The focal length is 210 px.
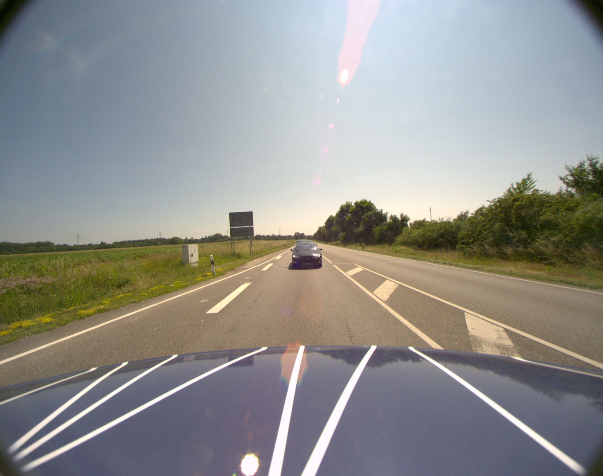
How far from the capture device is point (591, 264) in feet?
28.7

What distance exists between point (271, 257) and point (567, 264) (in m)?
19.2

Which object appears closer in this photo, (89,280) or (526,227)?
(89,280)

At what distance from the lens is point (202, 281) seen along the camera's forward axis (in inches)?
359

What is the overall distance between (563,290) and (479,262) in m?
6.41

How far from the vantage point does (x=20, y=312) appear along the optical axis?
5.19 m

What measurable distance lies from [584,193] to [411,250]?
10599 millimetres

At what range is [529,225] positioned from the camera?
12527 mm

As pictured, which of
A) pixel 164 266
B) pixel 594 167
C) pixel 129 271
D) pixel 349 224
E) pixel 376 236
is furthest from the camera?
pixel 349 224

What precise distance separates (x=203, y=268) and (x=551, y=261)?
1842 centimetres

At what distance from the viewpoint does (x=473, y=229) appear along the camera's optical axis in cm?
1535

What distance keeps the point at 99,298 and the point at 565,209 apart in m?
22.7

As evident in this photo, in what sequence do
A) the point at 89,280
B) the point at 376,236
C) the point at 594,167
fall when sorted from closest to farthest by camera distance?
the point at 89,280 → the point at 594,167 → the point at 376,236

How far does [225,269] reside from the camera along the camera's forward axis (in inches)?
514

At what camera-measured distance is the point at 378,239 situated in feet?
111

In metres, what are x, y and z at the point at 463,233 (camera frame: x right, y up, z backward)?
(13.05, 0.58, -17.15)

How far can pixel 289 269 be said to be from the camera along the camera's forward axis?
11.9m

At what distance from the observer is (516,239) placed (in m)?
12.7

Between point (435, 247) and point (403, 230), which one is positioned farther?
point (403, 230)

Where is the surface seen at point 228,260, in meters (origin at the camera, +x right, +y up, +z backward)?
(-5.79, -1.58, -16.47)

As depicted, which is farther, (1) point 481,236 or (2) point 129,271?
(1) point 481,236

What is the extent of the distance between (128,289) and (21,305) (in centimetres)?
230

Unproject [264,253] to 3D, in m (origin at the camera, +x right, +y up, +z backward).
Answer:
(-4.88, -1.71, -26.77)
